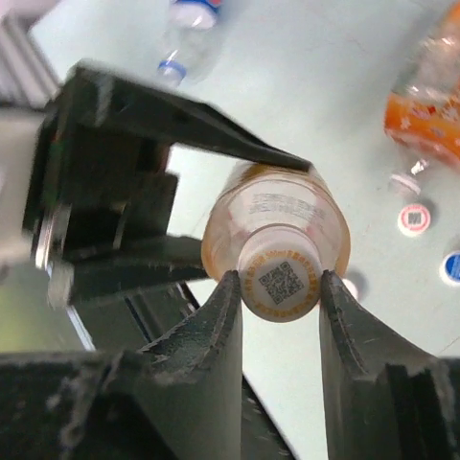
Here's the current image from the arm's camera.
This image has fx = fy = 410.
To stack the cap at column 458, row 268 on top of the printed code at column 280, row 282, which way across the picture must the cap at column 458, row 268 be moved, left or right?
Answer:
left
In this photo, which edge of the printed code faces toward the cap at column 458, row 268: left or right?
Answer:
right
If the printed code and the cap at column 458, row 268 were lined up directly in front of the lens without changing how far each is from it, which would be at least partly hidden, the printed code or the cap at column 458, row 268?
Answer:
the cap
